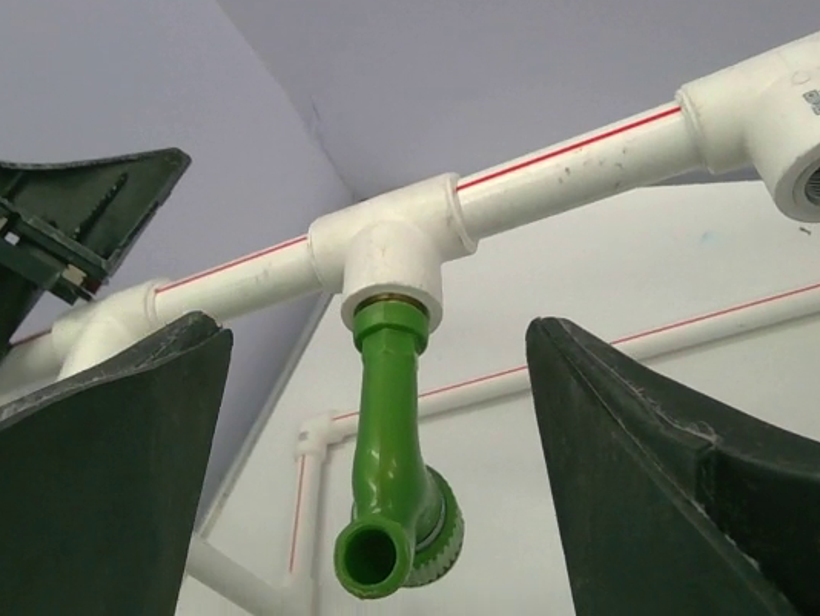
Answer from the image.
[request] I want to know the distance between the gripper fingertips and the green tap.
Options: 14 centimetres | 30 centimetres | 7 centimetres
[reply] 7 centimetres
